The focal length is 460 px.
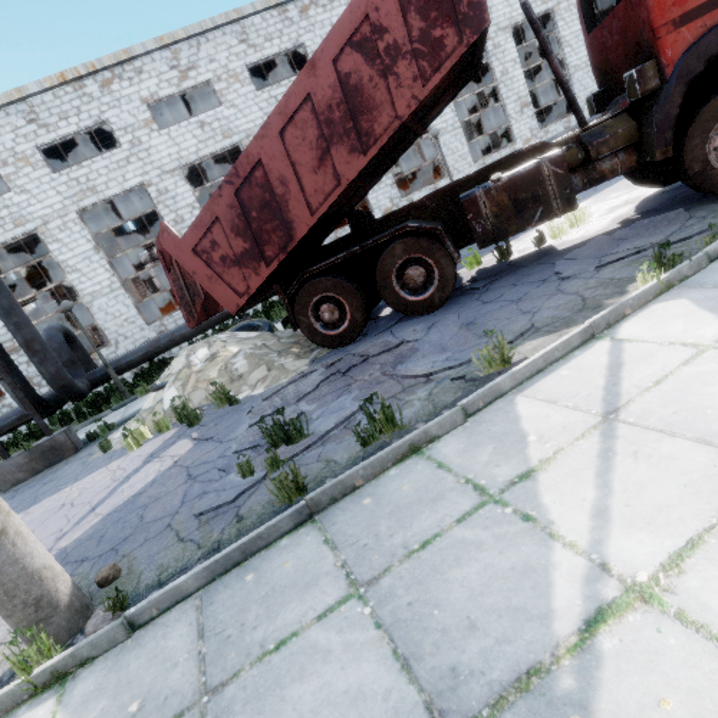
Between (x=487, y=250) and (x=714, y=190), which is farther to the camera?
(x=487, y=250)

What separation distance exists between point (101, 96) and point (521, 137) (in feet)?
65.7

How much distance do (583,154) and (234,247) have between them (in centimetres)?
535

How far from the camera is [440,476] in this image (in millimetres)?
3313

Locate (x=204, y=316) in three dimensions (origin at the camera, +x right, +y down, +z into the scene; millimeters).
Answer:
(-2989, -788, 8850)

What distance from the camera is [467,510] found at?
9.33 ft

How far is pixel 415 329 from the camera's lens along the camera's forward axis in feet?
23.3

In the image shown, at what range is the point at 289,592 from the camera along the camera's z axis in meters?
2.83

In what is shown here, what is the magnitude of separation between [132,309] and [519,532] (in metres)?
20.3

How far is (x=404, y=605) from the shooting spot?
2357 millimetres

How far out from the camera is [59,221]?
18.4 metres

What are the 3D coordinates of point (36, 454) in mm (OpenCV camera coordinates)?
(-7261, 2170, 10000)

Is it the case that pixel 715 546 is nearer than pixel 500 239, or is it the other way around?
pixel 715 546

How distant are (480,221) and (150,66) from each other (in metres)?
18.6

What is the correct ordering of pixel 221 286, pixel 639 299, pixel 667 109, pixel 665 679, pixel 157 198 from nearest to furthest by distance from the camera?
pixel 665 679, pixel 639 299, pixel 667 109, pixel 221 286, pixel 157 198

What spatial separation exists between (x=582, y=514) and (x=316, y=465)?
2.49 m

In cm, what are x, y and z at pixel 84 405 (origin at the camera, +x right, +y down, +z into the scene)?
(-1065, 185, 1737)

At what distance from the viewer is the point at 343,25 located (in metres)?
6.26

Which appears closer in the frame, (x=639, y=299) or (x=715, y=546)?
(x=715, y=546)

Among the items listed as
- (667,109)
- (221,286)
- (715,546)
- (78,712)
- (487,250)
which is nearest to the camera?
(715,546)

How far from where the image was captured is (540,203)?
21.3 ft

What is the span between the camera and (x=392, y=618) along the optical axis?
90.9 inches

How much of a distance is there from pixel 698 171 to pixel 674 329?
12.2 feet
